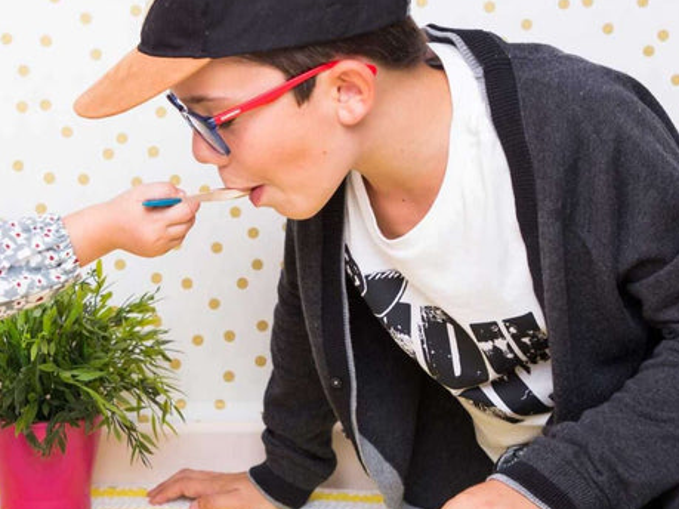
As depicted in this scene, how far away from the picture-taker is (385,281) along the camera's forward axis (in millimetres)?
1313

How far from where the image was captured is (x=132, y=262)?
63.5 inches

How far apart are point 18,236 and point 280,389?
1.41ft

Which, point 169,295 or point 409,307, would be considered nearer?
point 409,307

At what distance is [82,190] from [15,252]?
18.4 inches

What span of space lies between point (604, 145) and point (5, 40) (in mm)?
731

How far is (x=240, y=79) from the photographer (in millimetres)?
1132

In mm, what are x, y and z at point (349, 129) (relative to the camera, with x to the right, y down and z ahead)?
(8, -105, 1188)

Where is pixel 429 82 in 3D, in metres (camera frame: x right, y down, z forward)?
(0.08, -0.15, 1.24)

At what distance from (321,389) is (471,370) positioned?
0.77 feet

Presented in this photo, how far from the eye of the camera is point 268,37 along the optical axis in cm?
109

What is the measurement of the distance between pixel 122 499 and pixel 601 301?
2.11 feet

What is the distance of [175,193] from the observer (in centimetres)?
119

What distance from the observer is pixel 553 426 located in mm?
1182

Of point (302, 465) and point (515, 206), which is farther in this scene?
point (302, 465)

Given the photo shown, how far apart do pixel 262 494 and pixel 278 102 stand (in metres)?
0.54

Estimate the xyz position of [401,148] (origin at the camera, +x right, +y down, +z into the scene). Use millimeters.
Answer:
(53, -91, 1223)

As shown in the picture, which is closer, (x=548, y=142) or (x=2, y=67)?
(x=548, y=142)

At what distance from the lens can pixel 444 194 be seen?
122 centimetres

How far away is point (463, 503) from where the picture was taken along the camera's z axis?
1109 millimetres

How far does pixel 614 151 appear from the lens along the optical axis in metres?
1.16
